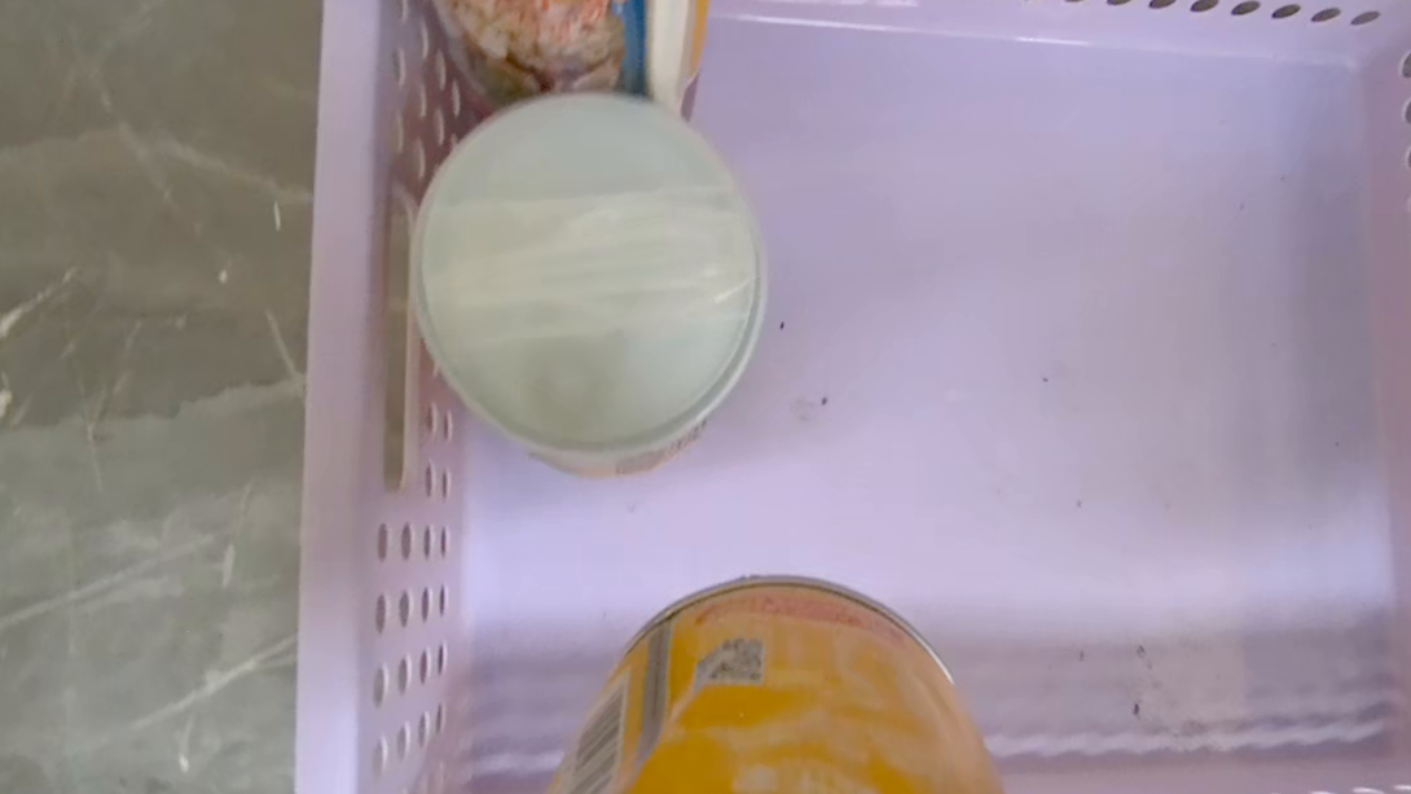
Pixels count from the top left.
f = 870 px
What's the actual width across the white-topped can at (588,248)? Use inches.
2.9in
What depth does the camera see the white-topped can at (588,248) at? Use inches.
7.2in
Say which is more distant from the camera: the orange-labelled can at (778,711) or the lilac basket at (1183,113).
the lilac basket
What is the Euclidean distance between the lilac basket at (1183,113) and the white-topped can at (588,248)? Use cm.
23.0cm
